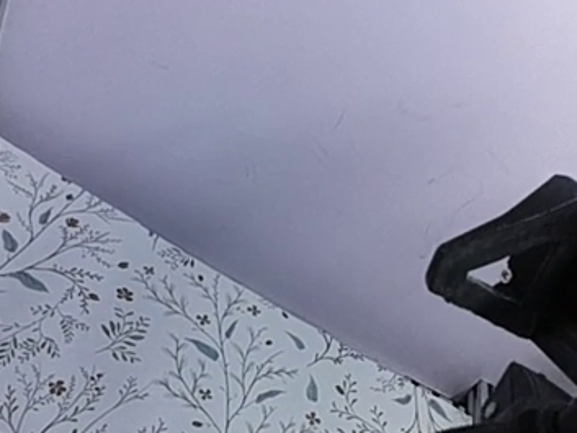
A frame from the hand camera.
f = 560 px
How far from the camera would you say the spot at pixel (85, 396) is? Answer in centimeters. -> Around 40.2 centimeters
Let me know the depth of the spot at pixel (216, 139). Answer in centimeters. -> Around 57.7 centimeters
does the spot at pixel (92, 120) exceed 30 centimeters in distance from the camera
Reply YES or NO. -> YES
What is the distance between the spot at pixel (159, 218) and the spot at pixel (216, 139), measured point to point? Answer in centimeters. -> Around 12.6 centimeters
For the spot at pixel (214, 360) and the spot at pixel (195, 164), whose distance to the camera is larger? -> The spot at pixel (195, 164)
